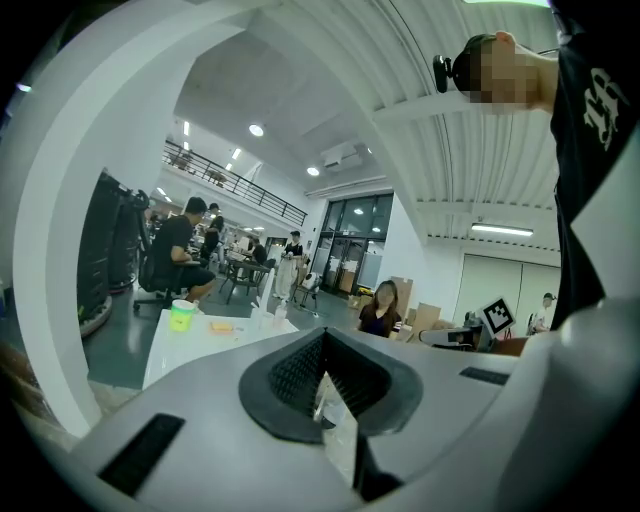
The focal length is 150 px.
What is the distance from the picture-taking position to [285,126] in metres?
4.797

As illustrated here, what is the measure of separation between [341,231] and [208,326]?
6412 mm

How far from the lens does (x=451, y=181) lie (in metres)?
1.720

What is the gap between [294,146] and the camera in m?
5.831

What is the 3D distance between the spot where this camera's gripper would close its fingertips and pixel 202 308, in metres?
2.174

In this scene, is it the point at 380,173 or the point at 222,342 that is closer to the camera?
the point at 222,342

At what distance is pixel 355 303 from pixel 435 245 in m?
3.015

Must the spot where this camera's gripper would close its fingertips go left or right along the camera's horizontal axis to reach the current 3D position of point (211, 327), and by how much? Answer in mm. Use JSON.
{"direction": "left", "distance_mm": 510}

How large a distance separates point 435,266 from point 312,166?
6594mm

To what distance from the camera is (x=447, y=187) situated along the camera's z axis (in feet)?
6.200

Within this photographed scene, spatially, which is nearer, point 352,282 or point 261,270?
point 261,270

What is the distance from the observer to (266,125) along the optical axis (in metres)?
4.776

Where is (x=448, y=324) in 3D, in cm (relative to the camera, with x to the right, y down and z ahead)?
(317.9, 175.9, 295.8)

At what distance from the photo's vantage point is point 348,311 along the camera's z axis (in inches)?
157.29

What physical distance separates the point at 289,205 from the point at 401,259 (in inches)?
226.02

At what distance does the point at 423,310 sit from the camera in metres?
3.642

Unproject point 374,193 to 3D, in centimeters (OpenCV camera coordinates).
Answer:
(217.0, -256.8, 586.5)

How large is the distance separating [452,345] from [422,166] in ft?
7.907

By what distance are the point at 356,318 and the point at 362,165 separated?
594.6 centimetres

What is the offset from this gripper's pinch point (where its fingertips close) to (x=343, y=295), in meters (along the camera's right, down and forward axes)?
(0.821, 1.544, 5.679)

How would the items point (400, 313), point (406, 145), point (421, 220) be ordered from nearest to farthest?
point (406, 145) → point (421, 220) → point (400, 313)

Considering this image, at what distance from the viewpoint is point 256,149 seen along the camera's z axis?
5.515m

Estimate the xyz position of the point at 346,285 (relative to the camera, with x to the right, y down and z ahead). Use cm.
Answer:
(94.8, 120.5, 583.2)

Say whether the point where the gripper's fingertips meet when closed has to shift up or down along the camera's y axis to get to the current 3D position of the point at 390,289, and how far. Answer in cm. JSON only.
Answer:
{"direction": "down", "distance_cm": 26.3}

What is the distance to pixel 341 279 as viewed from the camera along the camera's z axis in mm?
6051

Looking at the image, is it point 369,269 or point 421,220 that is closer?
point 421,220

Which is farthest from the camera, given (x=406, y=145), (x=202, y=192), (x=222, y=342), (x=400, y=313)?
(x=202, y=192)
